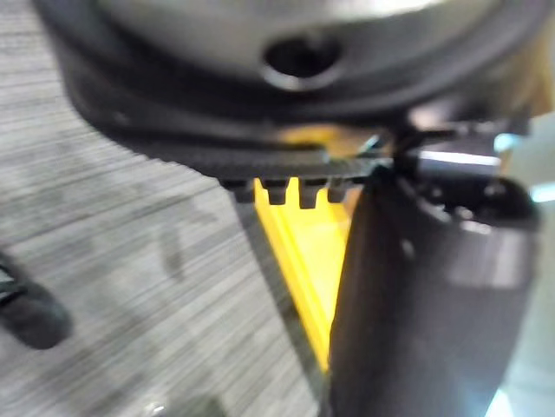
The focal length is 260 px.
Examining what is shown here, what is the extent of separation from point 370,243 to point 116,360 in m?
0.63

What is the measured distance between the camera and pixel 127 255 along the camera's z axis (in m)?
0.53

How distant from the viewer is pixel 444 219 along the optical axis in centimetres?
4.6

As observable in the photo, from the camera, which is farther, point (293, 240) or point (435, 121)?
point (293, 240)

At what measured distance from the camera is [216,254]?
65.2 cm

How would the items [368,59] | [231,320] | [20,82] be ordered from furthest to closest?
1. [231,320]
2. [20,82]
3. [368,59]

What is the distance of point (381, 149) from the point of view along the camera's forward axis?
6.3 centimetres

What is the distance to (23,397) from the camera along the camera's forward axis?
0.42 metres

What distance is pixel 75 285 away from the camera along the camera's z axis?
474mm

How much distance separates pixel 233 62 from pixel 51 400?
664mm

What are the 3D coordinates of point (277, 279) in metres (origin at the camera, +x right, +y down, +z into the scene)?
(-0.034, 0.170, 0.768)

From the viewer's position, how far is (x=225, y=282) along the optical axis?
2.174 ft

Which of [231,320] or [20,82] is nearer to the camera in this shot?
[20,82]

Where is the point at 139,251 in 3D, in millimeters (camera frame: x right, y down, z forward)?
(-314, 62, 543)

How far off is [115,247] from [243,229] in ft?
0.96

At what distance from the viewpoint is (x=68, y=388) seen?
18.00 inches

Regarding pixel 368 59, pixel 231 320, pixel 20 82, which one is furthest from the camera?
pixel 231 320

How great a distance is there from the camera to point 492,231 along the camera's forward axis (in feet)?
0.14

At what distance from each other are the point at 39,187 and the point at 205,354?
47.4 centimetres

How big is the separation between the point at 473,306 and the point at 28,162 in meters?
0.65

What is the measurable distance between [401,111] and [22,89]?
673 mm

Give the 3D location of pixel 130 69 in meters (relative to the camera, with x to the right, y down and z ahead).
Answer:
(-0.027, -0.025, 0.043)

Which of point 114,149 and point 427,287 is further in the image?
point 114,149
